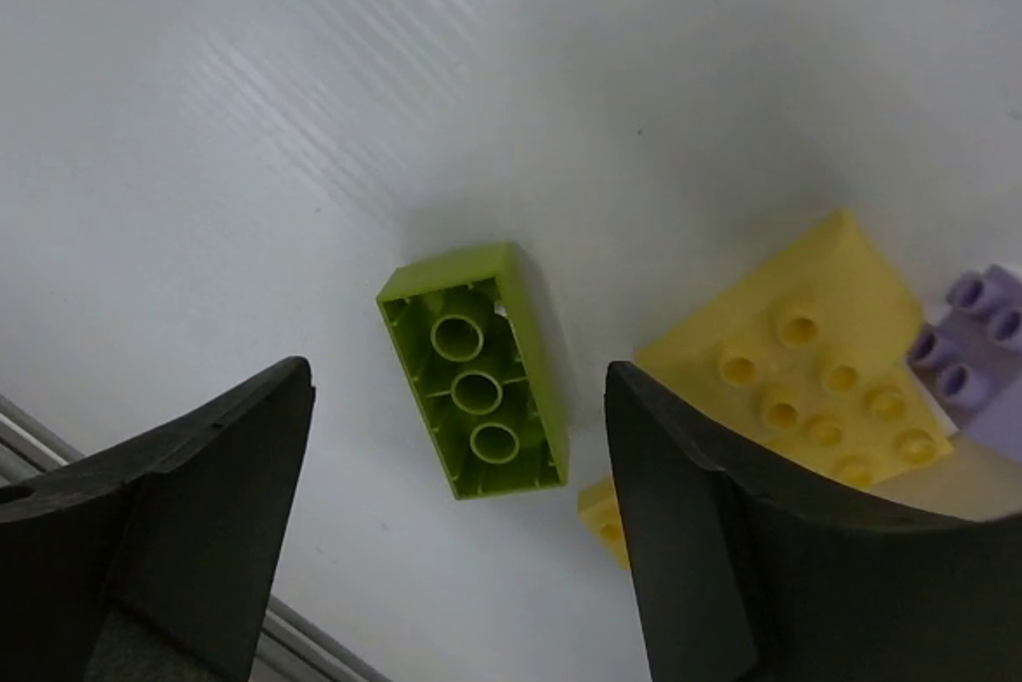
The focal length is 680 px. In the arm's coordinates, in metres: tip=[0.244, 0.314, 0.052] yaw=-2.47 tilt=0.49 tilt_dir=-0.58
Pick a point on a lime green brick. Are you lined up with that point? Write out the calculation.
Lime green brick: pixel (457, 309)
Spot straight below the gripper: (470, 337)
Gap right in the image ≈ -0.004 m
Gap up in the image ≈ 0.007 m
Image right, in the arm's axes = (cos(yaw), sin(yaw)) = (cos(-2.47), sin(-2.47)) = (-0.783, -0.622)
Image up, in the arm's axes = (-sin(yaw), cos(yaw)) = (0.622, -0.783)
Move = gap right × image right + gap up × image up = -0.004 × (-0.783, -0.622) + 0.007 × (0.622, -0.783) = (0.007, -0.003) m
Target = tip + move = (0.244, 0.314) + (0.007, -0.003) = (0.251, 0.311) m
Length of the move = √(0.007² + (-0.003)²) = 0.008 m
Lined up (within 0.02 m)? 0.008 < 0.02, so yes
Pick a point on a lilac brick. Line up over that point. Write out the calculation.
Lilac brick: pixel (965, 360)
Spot straight below the gripper: (470, 337)
Gap right in the image ≈ 0.112 m
Gap up in the image ≈ 0.001 m
Image right, in the arm's axes = (cos(yaw), sin(yaw)) = (cos(-2.47), sin(-2.47)) = (-0.783, -0.622)
Image up, in the arm's axes = (-sin(yaw), cos(yaw)) = (0.622, -0.783)
Move = gap right × image right + gap up × image up = 0.112 × (-0.783, -0.622) + 0.001 × (0.622, -0.783) = (-0.087, -0.070) m
Target = tip + move = (0.244, 0.314) + (-0.087, -0.070) = (0.157, 0.244) m
Length of the move = √((-0.087)² + (-0.070)²) = 0.112 m
Lined up to begin with (within 0.02 m)? 0.112 ≥ 0.02, so no
